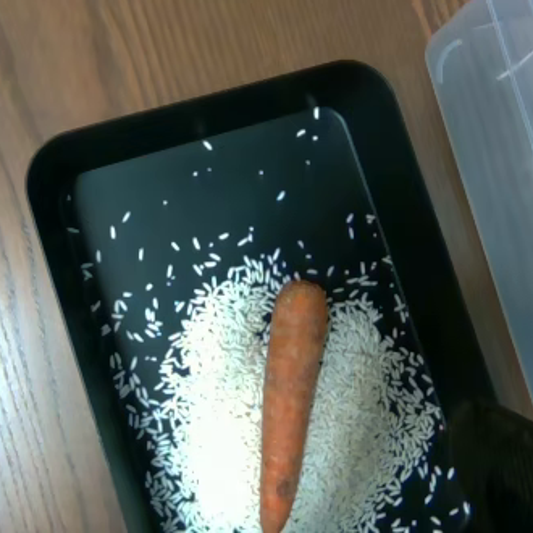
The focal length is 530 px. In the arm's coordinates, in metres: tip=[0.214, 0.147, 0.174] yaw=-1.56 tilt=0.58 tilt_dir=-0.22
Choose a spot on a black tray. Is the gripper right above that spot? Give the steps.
Black tray: at (131, 162)
Going straight down, the gripper lands at: (145, 345)
Gap right in the image ≈ -0.010 m
Gap up in the image ≈ 0.096 m
Image right, in the arm's axes = (cos(yaw), sin(yaw)) = (cos(-1.56), sin(-1.56)) = (0.011, -1.000)
Image up, in the arm's axes = (-sin(yaw), cos(yaw)) = (1.000, 0.011)
Move = gap right × image right + gap up × image up = -0.010 × (0.011, -1.000) + 0.096 × (1.000, 0.011) = (0.096, 0.011) m
Target = tip + move = (0.214, 0.147) + (0.096, 0.011) = (0.310, 0.158) m
Length of the move = √(0.096² + 0.011²) = 0.097 m
Lined up (within 0.02 m)? 0.097 ≥ 0.02, so no
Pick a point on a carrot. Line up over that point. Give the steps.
Carrot: at (301, 307)
Going straight down, the gripper lands at: (145, 345)
Gap right in the image ≈ 0.074 m
Gap up in the image ≈ 0.020 m
Image right, in the arm's axes = (cos(yaw), sin(yaw)) = (cos(-1.56), sin(-1.56)) = (0.011, -1.000)
Image up, in the arm's axes = (-sin(yaw), cos(yaw)) = (1.000, 0.011)
Move = gap right × image right + gap up × image up = 0.074 × (0.011, -1.000) + 0.020 × (1.000, 0.011) = (0.021, -0.074) m
Target = tip + move = (0.214, 0.147) + (0.021, -0.074) = (0.235, 0.073) m
Length of the move = √(0.021² + (-0.074)²) = 0.077 m
Lined up already (within 0.02 m)? 0.077 ≥ 0.02, so no
